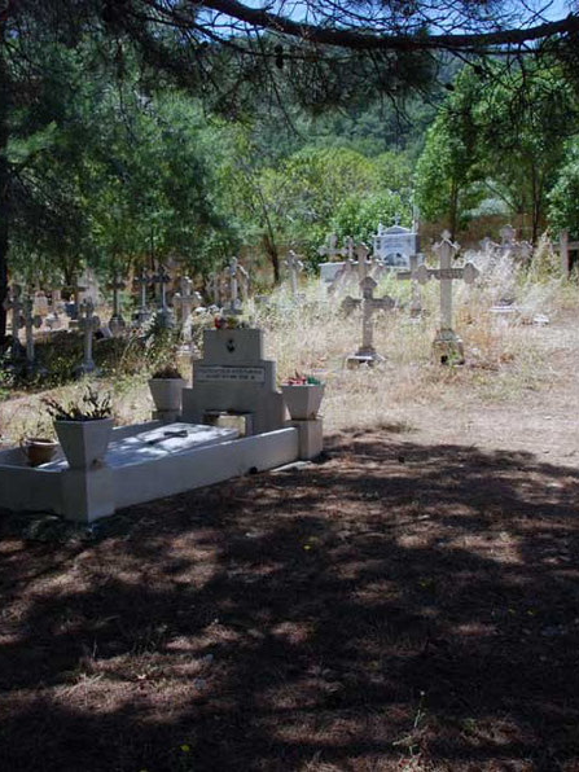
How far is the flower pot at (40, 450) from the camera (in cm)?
687.5
